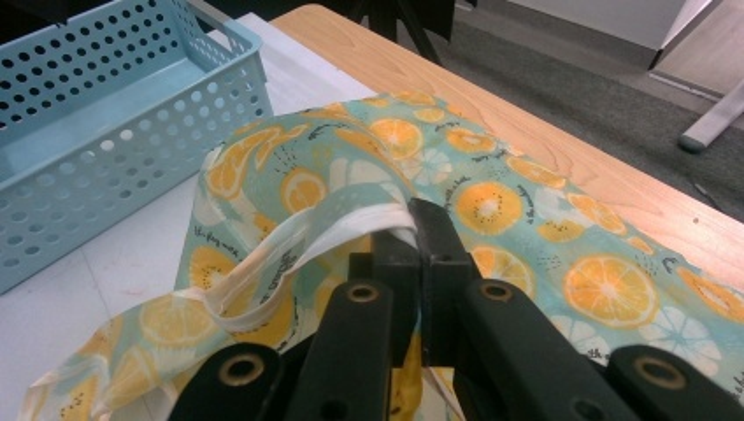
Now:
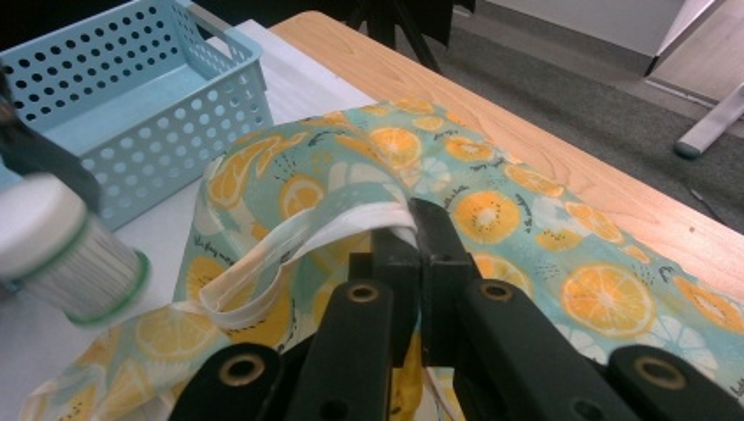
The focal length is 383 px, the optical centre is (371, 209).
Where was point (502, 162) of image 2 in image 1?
[504, 153]
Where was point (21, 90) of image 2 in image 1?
[21, 83]
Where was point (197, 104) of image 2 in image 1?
[197, 96]
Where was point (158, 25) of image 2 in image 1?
[158, 18]
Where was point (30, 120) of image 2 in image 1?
[31, 114]
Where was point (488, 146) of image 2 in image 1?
[490, 138]
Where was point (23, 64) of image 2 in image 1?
[22, 57]
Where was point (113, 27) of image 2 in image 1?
[112, 20]
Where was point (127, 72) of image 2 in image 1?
[127, 66]
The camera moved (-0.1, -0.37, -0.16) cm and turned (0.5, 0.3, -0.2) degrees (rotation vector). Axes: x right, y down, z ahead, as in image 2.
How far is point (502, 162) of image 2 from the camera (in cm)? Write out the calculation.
Match in image 1: (504, 153)
Lens distortion: small
With the camera's turn undone = (504, 153) rotated by (-0.5, -0.3, 0.2) degrees = (502, 157)
Parallax in y = 157 - 162 = -5 px, too small to triangulate
Depth by eye ≈ 33.7 cm
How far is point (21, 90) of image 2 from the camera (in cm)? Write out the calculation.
Match in image 1: (21, 83)
Lens distortion: small
With the camera's turn undone = (21, 83) rotated by (-0.5, -0.3, 0.2) degrees = (19, 85)
Parallax in y = 85 - 90 = -5 px, too small to triangulate
Depth by eye ≈ 37.8 cm
